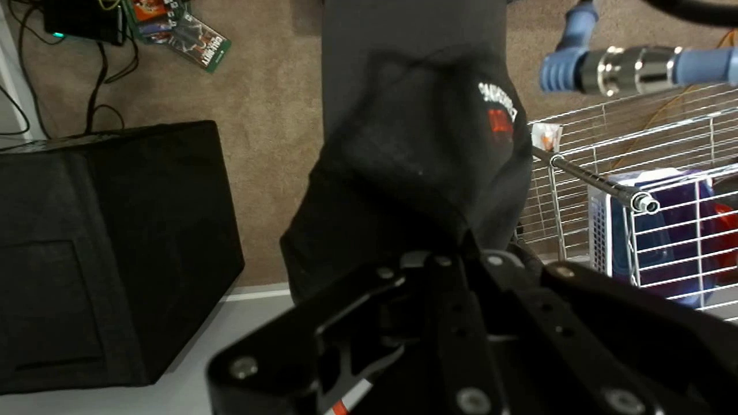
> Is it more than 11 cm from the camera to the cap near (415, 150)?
yep
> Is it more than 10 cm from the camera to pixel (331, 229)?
yep
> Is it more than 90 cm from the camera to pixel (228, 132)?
yep
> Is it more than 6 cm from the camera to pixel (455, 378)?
yep
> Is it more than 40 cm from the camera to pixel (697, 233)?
yep
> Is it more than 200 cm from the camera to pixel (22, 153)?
nope
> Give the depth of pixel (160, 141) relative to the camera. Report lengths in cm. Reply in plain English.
The estimated depth of pixel (160, 141) from the camera is 120.3 cm.
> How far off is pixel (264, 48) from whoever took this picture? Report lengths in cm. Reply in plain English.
Pixel (264, 48) has a depth from the camera of 151.2 cm.
